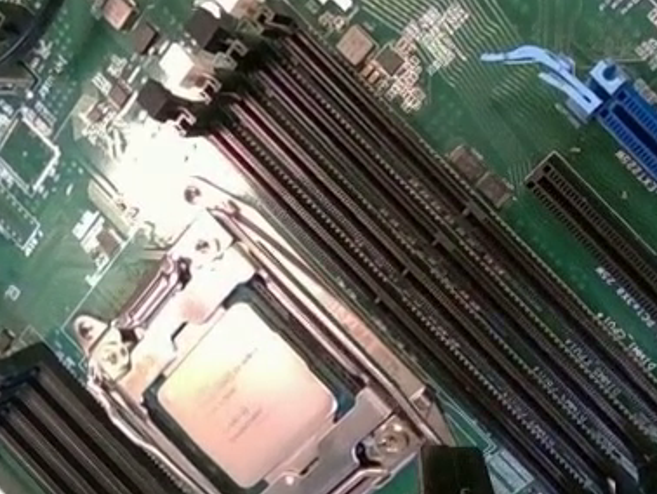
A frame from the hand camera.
[request] What is the distance between the camera and the spot at (381, 376)? Measure in cm. Format: JSON
[reply] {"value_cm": 17.1}
[request] Is the silver cpu at (249, 399) set back farther from the camera than the spot at (642, 9)? Format: JSON
[reply] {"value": true}
[request] Need depth of the green motherboard at (411, 23) from the camera. Measure in cm. Format: JSON
[reply] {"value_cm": 15.6}
[request] If you stretched a string from the spot at (82, 432) straight to the silver cpu at (249, 399), how long would it be? Measure in cm. Format: JSON
[reply] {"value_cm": 6.3}
